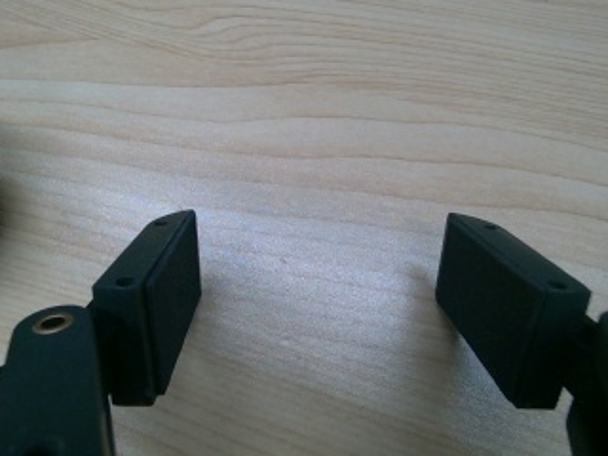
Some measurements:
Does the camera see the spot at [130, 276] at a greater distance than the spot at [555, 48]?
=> no
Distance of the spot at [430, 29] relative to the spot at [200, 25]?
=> roughly 3.5 inches
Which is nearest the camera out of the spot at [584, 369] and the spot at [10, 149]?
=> The spot at [584, 369] is the nearer one.
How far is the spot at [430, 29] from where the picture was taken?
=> Roughly 6.4 inches from the viewpoint.
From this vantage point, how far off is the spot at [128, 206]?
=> Roughly 4.7 inches from the viewpoint.
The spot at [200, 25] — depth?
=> Somewhere near 6.2 inches.
